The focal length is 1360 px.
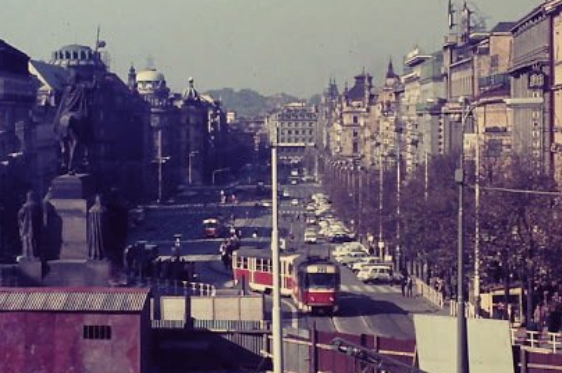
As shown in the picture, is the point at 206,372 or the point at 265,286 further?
the point at 265,286

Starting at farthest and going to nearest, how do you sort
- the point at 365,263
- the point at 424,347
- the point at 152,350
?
the point at 365,263 > the point at 152,350 > the point at 424,347

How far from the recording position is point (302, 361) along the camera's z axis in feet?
118

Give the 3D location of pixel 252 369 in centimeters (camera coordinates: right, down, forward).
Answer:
(-77, 492, 3667)

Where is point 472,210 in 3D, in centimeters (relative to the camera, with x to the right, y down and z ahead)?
(718, 91, 5099)

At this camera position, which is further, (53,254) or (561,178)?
(561,178)

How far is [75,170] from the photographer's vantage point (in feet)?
134

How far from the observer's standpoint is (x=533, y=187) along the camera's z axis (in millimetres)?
51470

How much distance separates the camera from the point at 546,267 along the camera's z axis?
4716 cm

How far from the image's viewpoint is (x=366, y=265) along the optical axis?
66.4 metres

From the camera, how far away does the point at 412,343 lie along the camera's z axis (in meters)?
33.5

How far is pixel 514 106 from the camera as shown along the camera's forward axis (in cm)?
7923

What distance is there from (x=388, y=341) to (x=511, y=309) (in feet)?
48.0

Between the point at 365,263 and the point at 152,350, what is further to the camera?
the point at 365,263

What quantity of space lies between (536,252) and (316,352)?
1411cm

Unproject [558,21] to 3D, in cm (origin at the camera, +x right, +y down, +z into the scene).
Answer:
(1383, -821, 6749)

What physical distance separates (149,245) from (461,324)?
160ft

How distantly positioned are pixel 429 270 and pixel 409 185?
1197cm

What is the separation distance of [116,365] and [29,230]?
22.1ft

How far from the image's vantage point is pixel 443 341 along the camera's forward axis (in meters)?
30.2

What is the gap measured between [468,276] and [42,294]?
21.3 metres

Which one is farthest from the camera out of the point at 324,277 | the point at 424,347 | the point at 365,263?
the point at 365,263

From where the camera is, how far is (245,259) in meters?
58.0
